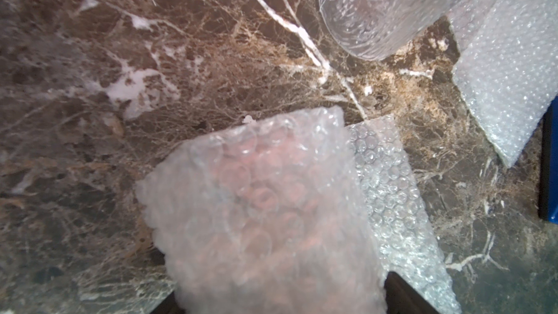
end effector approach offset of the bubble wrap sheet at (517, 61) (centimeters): 19.2
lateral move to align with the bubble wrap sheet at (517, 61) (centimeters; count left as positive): -25.3
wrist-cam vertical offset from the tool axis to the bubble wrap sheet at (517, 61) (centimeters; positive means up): 8.1
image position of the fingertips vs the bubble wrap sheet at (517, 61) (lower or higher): lower
